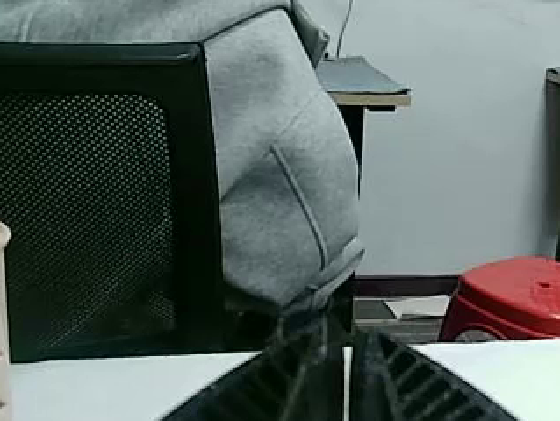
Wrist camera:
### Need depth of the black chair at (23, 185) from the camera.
20.0 inches.

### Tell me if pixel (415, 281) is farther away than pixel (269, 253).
Yes.

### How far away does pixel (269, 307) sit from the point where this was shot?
24.6 inches.

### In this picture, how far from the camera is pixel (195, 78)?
18.4 inches.

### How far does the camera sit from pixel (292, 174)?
23.7 inches.

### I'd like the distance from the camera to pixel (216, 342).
23.0 inches.

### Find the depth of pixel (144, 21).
23.6 inches.

